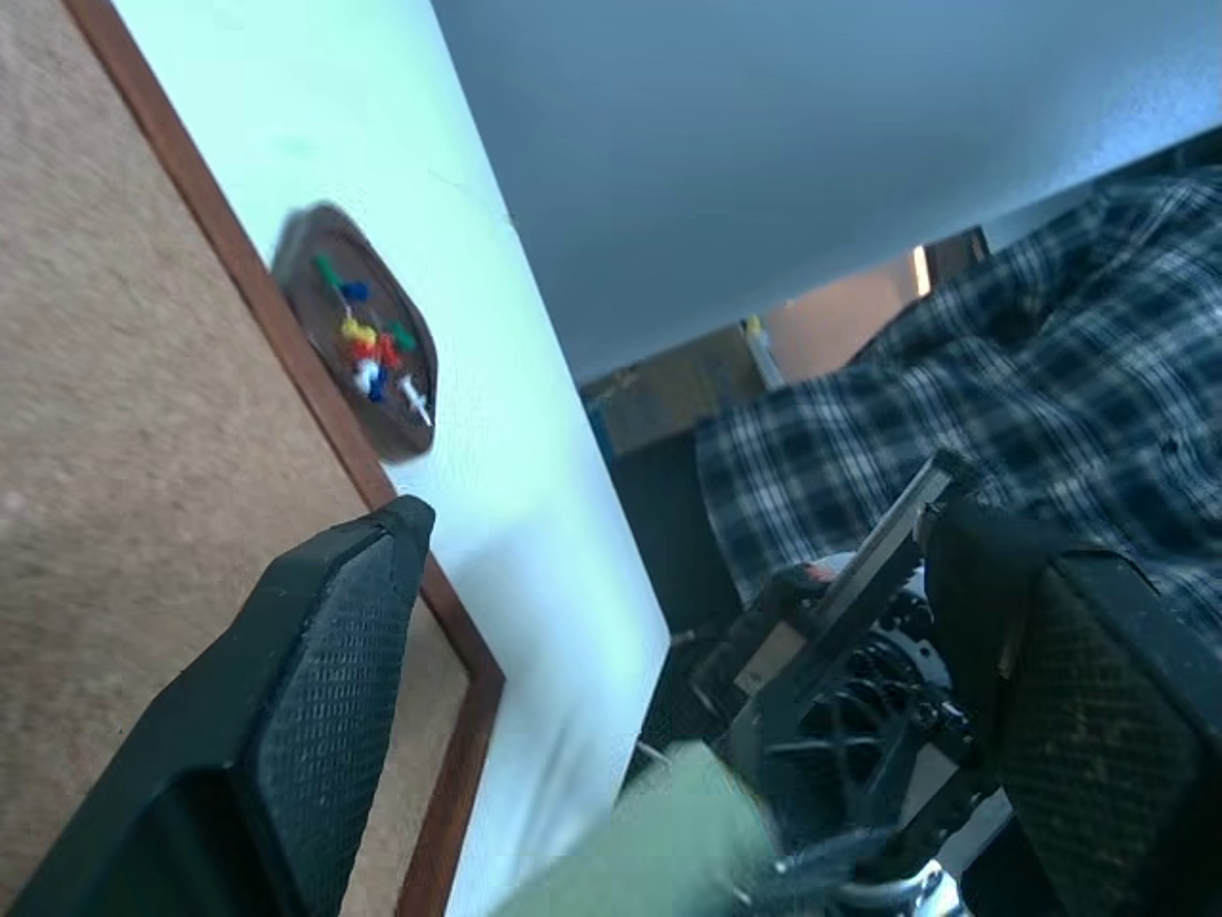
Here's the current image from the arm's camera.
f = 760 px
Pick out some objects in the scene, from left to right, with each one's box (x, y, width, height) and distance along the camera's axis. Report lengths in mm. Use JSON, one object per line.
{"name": "cork board", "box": [0, 0, 468, 913], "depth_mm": 167}
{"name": "brown wooden bowl", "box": [271, 204, 166, 256], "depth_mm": 288}
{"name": "colorful push pin", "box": [338, 281, 31, 21], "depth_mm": 290}
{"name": "colorful push pin", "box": [340, 315, 38, 33], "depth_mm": 277}
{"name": "colorful push pin", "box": [349, 340, 31, 23], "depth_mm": 277}
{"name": "colorful push pin", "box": [353, 359, 29, 38], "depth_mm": 274}
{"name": "colorful push pin", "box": [376, 332, 27, 39], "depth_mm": 300}

